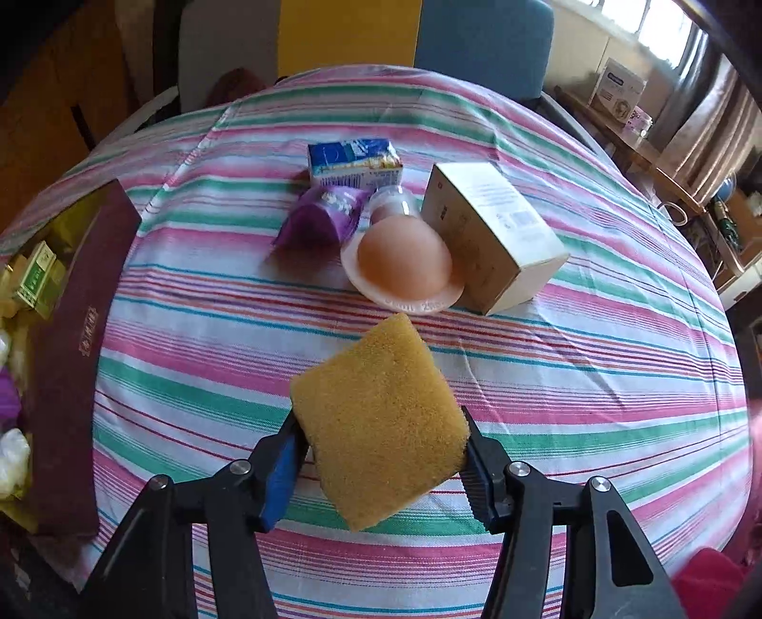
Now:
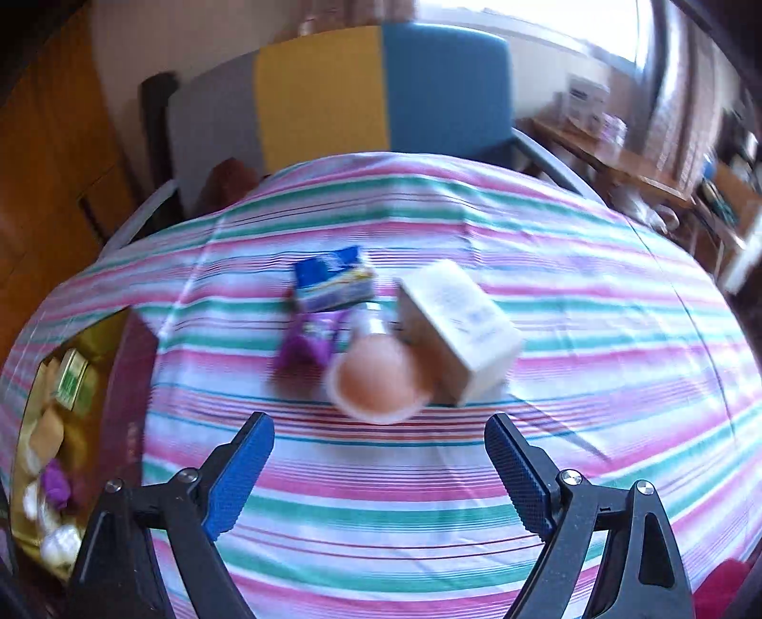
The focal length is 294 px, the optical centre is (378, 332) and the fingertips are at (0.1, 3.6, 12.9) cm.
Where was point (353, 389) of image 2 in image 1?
[374, 268]
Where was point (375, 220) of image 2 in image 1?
[402, 124]
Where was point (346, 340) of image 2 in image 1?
[364, 225]
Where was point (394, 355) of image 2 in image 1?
[426, 237]
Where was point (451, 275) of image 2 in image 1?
[492, 176]
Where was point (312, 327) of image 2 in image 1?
[329, 198]
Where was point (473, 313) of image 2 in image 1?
[516, 213]
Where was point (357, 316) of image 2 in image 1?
[383, 196]
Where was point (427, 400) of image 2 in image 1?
[454, 299]
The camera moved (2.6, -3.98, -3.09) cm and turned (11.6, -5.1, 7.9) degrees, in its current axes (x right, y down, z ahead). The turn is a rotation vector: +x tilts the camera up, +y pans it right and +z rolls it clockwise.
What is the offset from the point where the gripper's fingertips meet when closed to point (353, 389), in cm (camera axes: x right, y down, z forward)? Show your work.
Same point in image 1: (374, 268)
Lens distortion: small
Without the rotation = (374, 268) rotated by (-11.6, 5.1, -7.9) degrees = (395, 328)
Shift in y = 328 - 389 = -61 px
Pixels from centre = 328 - 332 = -4 px
Depth = (focal length * move down - pixels from centre * move ahead) / shift = (294 * (-3.98) - (-4) * (-3.09)) / (-61) = (-1170.12 - 12.36) / (-61) = -1182.48 / (-61) = 19.4 cm
Right of the camera = (x - centre x) * depth / focal length = (353 - 378) * 19.4 / 294 = -1.6 cm
Down from the camera = (y - centre y) * depth / focal length = (389 - 332) * 19.4 / 294 = 3.8 cm
Offset = (right, down, depth) - fingertips = (-1.6, 3.8, 19.4) - (0.1, 3.6, 12.9) = (-1.7, 0.2, 6.5) cm
Between the fingers? no
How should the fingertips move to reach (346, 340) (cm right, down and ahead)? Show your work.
Same point in image 1: (364, 225)
Lens distortion: too large to triangulate
Estimated depth: about 21.8 cm
Right of the camera = (x - centre x) * depth / focal length = (346 - 378) * 21.8 / 294 = -2.4 cm
Down from the camera = (y - centre y) * depth / focal length = (340 - 332) * 21.8 / 294 = 0.6 cm
Offset = (right, down, depth) - fingertips = (-2.4, 0.6, 21.8) - (0.1, 3.6, 12.9) = (-2.5, -3.0, 8.9) cm
Between the fingers? no
